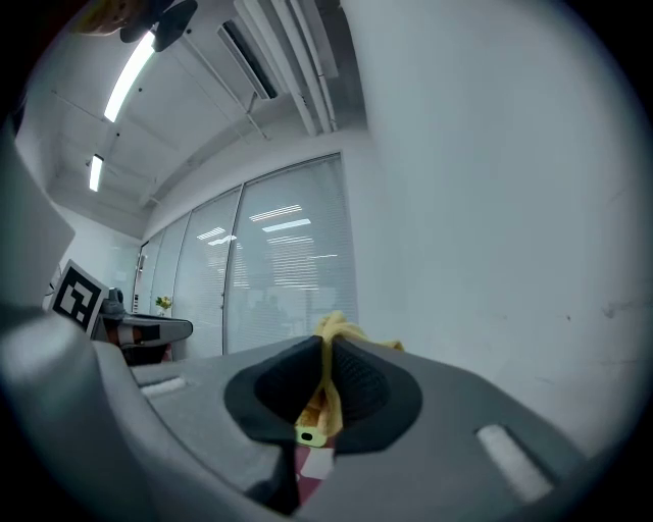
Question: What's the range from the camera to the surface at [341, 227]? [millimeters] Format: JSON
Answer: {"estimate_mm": 1005}

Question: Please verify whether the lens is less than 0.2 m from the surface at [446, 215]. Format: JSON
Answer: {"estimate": false}

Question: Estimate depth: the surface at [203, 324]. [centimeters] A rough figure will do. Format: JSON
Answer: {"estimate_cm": 115}

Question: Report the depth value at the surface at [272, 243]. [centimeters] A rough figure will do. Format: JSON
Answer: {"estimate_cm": 113}

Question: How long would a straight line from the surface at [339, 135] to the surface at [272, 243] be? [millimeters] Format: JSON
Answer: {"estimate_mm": 1210}

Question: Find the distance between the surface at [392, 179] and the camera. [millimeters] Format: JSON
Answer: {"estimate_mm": 737}

